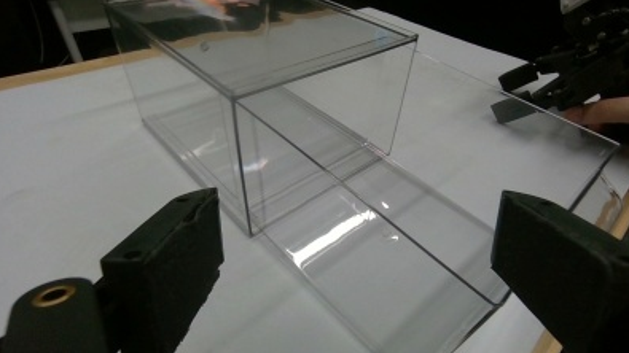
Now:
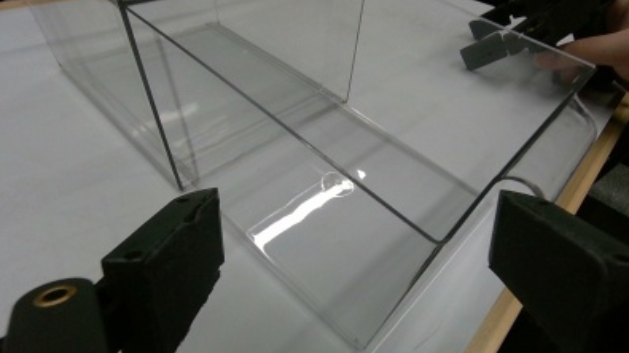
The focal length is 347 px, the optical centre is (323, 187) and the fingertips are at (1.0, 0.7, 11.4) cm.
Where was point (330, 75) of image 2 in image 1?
[375, 130]
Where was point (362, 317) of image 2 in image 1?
out of view
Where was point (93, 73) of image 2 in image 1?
[169, 127]
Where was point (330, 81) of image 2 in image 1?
[375, 136]
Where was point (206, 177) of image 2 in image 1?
[271, 224]
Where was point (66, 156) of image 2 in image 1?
[150, 201]
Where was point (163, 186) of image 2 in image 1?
[233, 231]
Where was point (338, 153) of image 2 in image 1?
[383, 203]
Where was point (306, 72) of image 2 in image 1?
[352, 127]
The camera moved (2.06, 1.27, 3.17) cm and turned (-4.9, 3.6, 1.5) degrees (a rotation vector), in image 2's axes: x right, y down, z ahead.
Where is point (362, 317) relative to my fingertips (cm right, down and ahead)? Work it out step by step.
Same point in image 1: out of view, so can't triangulate
Depth by eye ≈ 17.1 cm
Right of the camera = (x - centre x) * depth / focal length = (362 - 323) * 17.1 / 347 = 1.9 cm
Down from the camera = (y - centre y) * depth / focal length = (317 - 187) * 17.1 / 347 = 6.4 cm
Offset = (right, down, depth) - fingertips = (1.9, 6.4, 17.1) - (1.0, 0.7, 11.4) = (0.9, 5.7, 5.7) cm
Between the fingers? no
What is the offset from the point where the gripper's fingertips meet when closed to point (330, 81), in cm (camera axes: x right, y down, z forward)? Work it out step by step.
Same point in image 1: (375, 136)
Lens distortion: small
Without the rotation = (375, 136) rotated by (4.9, -3.6, -1.5) degrees = (352, 105)
Disparity in y = 105 - 81 = 24 px
Pixels from centre = 105 - 187 = -82 px
Depth = (focal length * move down - pixels from centre * move ahead) / disparity = (347 * 1.27 - (-82) * 3.17) / 24 = (440.69 - (-259.94)) / 24 = 700.63 / 24 = 29.2 cm
Right of the camera = (x - centre x) * depth / focal length = (330 - 323) * 29.2 / 347 = 0.6 cm
Down from the camera = (y - centre y) * depth / focal length = (81 - 187) * 29.2 / 347 = -8.9 cm
Offset = (right, down, depth) - fingertips = (0.6, -8.9, 29.2) - (1.0, 0.7, 11.4) = (-0.4, -9.6, 17.8) cm
Between the fingers? no
